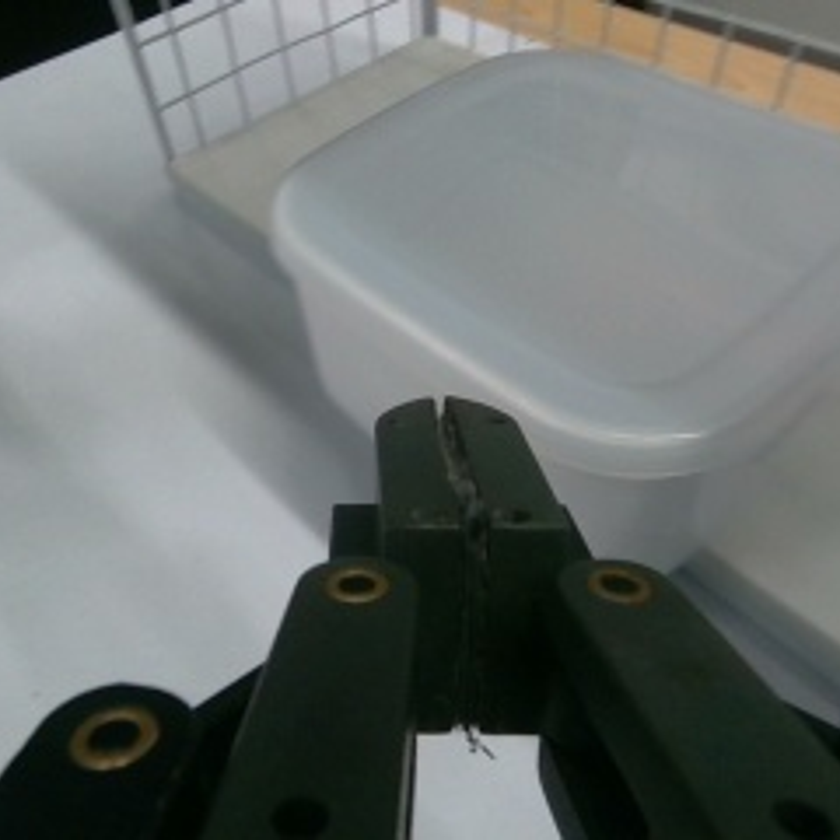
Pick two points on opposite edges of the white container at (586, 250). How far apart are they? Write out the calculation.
Real size ~ 12.3 cm
Edges: (348, 138), (811, 393)
Size in the image = sqrt((811 - 348)**2 + (393 - 138)**2) = 529 px
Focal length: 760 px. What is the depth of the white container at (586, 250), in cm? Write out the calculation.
Distance = focal length * real size / size in the image = 760 * 12.3 / 529 = 17.7 cm
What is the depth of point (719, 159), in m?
0.18
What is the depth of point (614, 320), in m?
0.15
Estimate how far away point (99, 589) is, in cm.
21.0
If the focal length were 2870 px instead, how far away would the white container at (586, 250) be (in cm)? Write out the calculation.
Distance = focal length * real size / size in the image = 2870 * 12.3 / 529 = 66.7 cm
